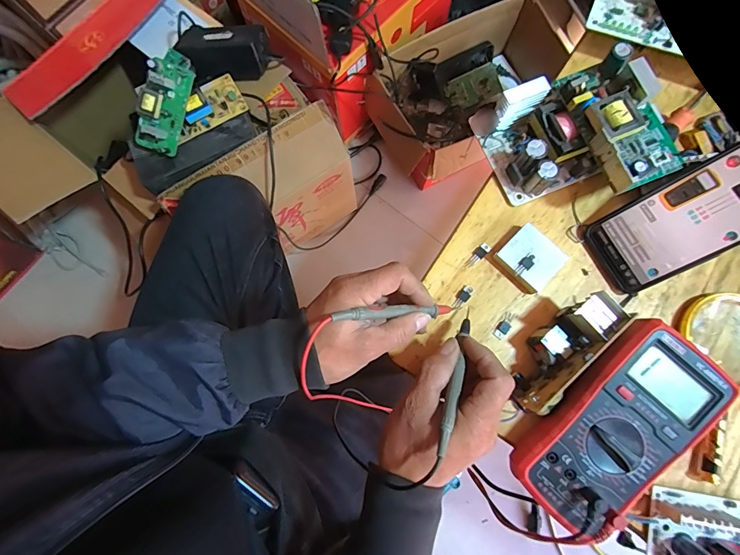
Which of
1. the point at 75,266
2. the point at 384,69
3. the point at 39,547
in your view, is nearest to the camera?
the point at 39,547

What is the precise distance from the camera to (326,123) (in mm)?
654

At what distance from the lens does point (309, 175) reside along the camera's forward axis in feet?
2.284

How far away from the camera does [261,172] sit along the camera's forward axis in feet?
2.141

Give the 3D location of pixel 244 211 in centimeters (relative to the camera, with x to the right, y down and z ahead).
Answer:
(-16.8, -8.8, 52.7)

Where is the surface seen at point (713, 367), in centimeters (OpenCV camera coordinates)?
(27.9, 7.3, 32.0)

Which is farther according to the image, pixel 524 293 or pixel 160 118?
pixel 160 118

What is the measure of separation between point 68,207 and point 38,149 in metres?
0.307

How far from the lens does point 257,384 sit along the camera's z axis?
1.039 feet

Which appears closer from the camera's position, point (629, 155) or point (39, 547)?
point (39, 547)

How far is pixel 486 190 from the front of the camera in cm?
41.3

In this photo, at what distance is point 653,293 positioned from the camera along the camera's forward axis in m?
0.388

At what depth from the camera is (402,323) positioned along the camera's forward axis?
0.327 meters

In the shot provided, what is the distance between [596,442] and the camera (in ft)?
1.059

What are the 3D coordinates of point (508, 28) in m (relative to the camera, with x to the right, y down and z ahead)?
(0.321, -0.575, 0.910)

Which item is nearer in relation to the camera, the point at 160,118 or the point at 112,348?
the point at 112,348

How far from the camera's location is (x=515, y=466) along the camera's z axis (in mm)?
338

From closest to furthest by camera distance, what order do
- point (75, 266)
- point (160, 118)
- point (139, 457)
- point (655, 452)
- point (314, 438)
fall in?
point (139, 457) → point (655, 452) → point (314, 438) → point (160, 118) → point (75, 266)

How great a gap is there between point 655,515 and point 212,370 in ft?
1.296

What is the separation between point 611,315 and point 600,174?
0.541 feet

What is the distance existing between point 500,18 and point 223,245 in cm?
82.0

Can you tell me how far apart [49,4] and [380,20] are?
0.623 meters

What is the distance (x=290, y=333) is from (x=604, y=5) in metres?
0.460
